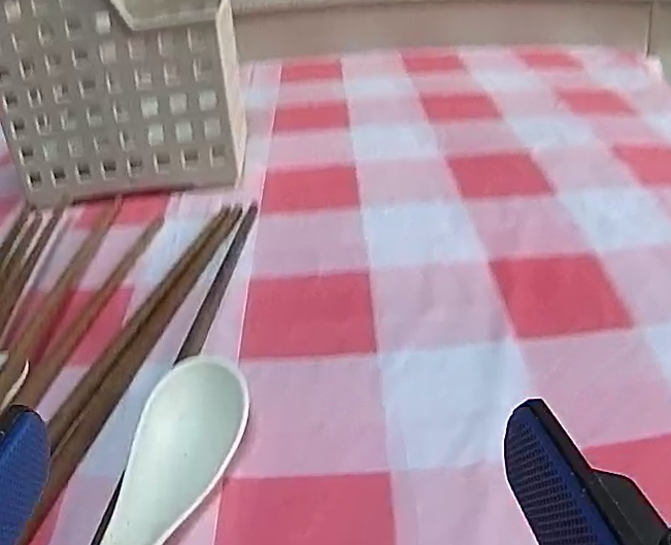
Which is the more distant of pixel column 395, row 325 and pixel column 649, row 475?
Pixel column 395, row 325.

Who is nearer to the camera, pixel column 555, row 62 or pixel column 235, row 470?
Pixel column 235, row 470.

Between pixel column 516, row 43 and pixel column 72, row 298, which is at greater depth?
Pixel column 516, row 43.

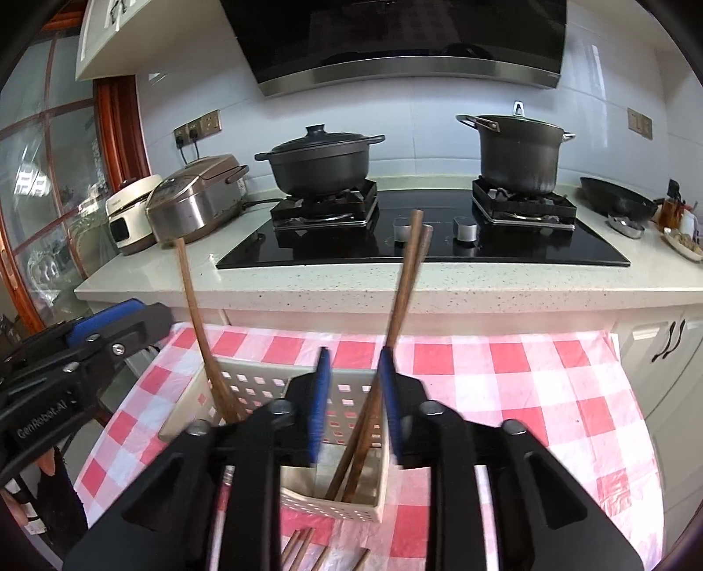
Which is the more distant of pixel column 159, row 395 and pixel column 545, row 175?
Pixel column 545, row 175.

Who is nearer to the camera, pixel column 244, row 219 or pixel column 150, row 439?
Pixel column 150, row 439.

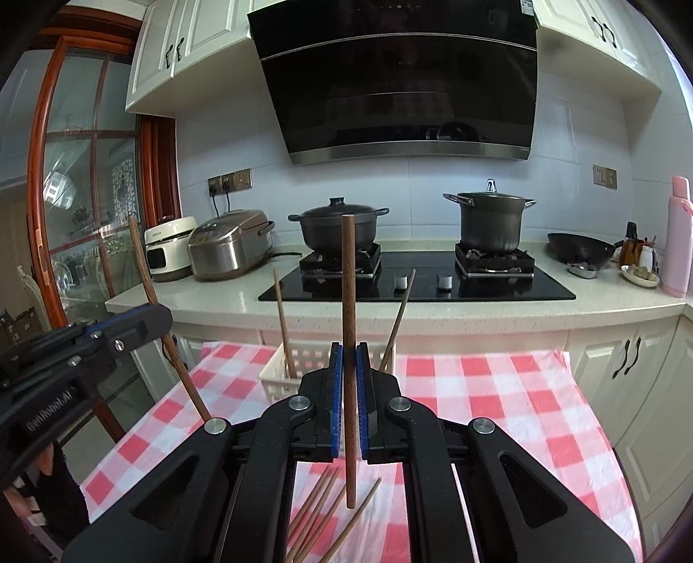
Which is the more distant of pixel column 532, row 478 and pixel column 218, row 240?
Pixel column 218, row 240.

Who is nearer to the camera, pixel column 554, row 406 or pixel column 555, row 164?
Pixel column 554, row 406.

